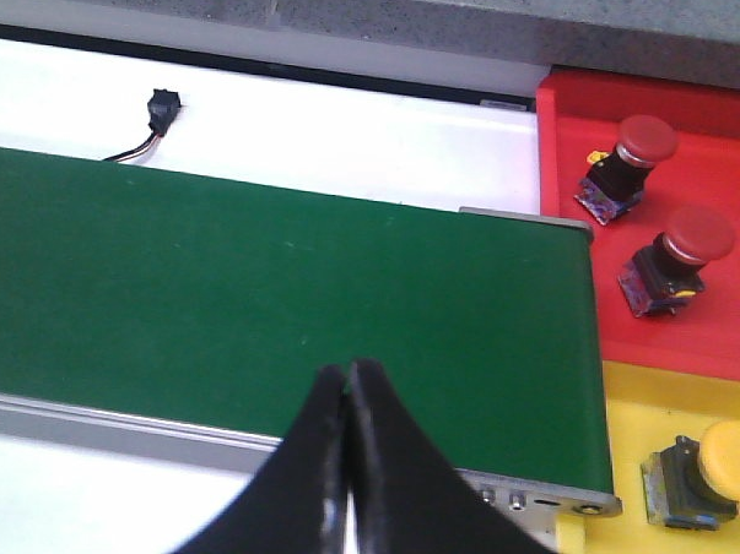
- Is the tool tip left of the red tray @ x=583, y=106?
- yep
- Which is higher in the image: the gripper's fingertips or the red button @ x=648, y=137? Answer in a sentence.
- In the image, the red button @ x=648, y=137 appears higher than the gripper's fingertips.
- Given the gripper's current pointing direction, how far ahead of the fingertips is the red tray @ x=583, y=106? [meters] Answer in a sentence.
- The axial distance from the jaws to the red tray @ x=583, y=106 is 0.405 meters.
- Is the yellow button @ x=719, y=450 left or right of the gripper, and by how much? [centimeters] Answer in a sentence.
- Measured sideways from the fingers, the position of the yellow button @ x=719, y=450 is 16.8 centimeters right.
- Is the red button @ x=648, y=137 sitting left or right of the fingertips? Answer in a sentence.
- To bring the tool in line with the red button @ x=648, y=137, nudge it right.
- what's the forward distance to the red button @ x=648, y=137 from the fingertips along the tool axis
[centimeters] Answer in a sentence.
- Along the tool axis, the red button @ x=648, y=137 sits beyond the tool tip by 29.1 centimeters.
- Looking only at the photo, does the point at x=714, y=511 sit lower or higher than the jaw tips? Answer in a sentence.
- The point at x=714, y=511 is lower in the photo.
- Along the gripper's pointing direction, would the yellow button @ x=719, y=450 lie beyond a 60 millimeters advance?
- yep
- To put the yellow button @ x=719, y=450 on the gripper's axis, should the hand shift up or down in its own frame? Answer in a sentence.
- In the end effector's frame, pointing straight at the yellow button @ x=719, y=450 requires the gripper to move down.
